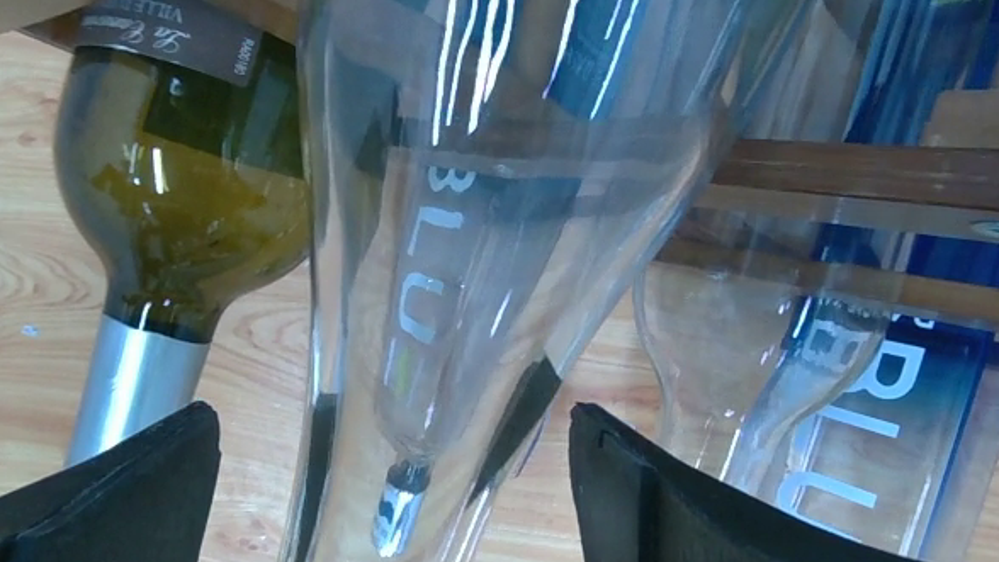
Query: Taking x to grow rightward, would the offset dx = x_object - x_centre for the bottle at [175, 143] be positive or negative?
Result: negative
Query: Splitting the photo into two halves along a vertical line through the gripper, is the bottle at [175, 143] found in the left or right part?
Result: left
